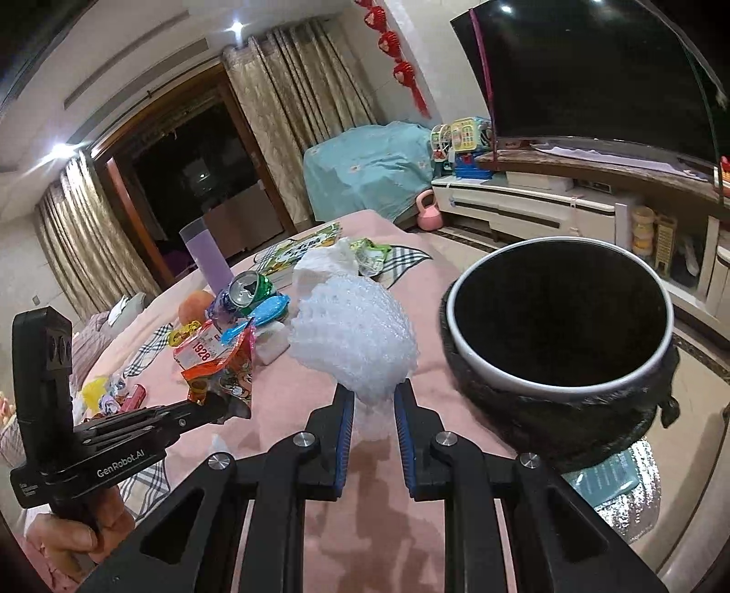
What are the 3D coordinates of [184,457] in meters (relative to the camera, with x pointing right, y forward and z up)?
(-0.200, 0.223, -0.155)

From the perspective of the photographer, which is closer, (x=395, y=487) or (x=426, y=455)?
(x=426, y=455)

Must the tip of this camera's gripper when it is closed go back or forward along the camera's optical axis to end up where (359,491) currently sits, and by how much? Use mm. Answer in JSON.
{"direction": "forward", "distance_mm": 24}

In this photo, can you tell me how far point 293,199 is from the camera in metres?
2.292

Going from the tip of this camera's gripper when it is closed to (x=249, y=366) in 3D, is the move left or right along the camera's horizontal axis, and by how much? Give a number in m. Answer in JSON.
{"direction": "left", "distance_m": 0.081}

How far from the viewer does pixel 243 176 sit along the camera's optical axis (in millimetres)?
3152

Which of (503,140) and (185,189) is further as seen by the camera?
(185,189)

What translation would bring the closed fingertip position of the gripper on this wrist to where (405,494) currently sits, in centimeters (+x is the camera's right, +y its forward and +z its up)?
(2.0, 1.3, -7.2)

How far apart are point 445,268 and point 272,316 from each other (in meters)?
0.231

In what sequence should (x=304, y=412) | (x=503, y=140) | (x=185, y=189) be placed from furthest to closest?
1. (x=185, y=189)
2. (x=503, y=140)
3. (x=304, y=412)

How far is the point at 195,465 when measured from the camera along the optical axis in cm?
21.1

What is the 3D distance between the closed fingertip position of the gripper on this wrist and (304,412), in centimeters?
12.6

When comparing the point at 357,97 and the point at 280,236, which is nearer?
the point at 357,97

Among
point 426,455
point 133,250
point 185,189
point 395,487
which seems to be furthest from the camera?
point 185,189

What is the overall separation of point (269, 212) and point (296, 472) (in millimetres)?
3981

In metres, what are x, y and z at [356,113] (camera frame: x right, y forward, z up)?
(-0.132, 2.136, 1.861)

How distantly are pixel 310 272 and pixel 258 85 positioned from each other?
8.294 ft

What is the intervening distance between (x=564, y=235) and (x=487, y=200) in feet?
1.494

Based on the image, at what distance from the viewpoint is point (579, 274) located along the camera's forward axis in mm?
243

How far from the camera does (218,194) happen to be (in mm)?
3123

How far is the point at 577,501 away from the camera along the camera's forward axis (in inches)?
1.75

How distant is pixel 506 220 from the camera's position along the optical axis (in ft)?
3.782

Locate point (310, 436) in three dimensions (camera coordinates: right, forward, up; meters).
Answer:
(-0.018, 0.078, -0.037)

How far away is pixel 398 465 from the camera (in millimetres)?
159

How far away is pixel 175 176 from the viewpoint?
8.913 feet

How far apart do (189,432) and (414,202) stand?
1712mm

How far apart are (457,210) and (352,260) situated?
1363mm
